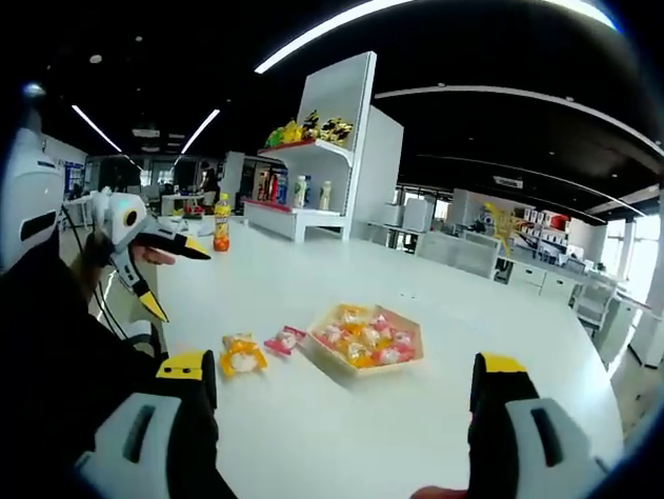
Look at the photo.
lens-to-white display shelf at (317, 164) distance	1364 mm
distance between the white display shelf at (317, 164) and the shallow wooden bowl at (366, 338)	1238 mm
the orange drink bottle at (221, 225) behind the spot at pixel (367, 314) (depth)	313 mm
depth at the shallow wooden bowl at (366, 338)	356 mm
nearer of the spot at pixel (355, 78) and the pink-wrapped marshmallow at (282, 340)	The pink-wrapped marshmallow at (282, 340)
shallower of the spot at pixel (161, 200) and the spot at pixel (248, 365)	The spot at pixel (248, 365)
